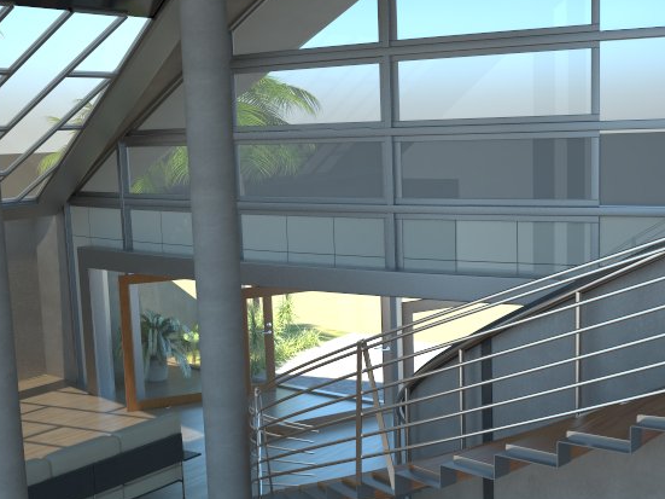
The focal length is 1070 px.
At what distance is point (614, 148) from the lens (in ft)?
36.0

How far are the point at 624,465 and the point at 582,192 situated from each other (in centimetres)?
566

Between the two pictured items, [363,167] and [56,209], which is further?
[56,209]

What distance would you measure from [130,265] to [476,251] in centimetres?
560

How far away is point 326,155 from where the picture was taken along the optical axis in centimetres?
1301

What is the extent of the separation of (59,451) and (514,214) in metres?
5.31

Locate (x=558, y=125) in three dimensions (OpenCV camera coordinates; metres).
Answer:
(2.36, -1.30, 11.20)

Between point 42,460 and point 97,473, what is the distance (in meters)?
0.63

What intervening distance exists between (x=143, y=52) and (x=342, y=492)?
833 cm

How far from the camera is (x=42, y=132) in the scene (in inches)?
558

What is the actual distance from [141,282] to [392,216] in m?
4.53

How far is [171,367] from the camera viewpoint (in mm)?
15615

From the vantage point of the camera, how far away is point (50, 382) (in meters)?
17.5

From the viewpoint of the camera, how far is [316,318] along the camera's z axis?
554 inches

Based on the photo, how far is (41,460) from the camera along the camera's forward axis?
10.1 metres

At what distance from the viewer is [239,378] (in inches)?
355

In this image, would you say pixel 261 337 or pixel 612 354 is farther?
pixel 261 337

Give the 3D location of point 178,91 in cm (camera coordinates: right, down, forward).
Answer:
(-207, -211, 1462)

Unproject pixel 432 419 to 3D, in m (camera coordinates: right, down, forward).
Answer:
(0.49, 0.84, 5.23)

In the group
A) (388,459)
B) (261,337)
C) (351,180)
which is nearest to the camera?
(388,459)

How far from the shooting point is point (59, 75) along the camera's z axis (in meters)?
12.9

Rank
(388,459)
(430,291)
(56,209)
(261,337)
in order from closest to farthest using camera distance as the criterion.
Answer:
(388,459) → (430,291) → (261,337) → (56,209)

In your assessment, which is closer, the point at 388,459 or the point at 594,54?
the point at 388,459
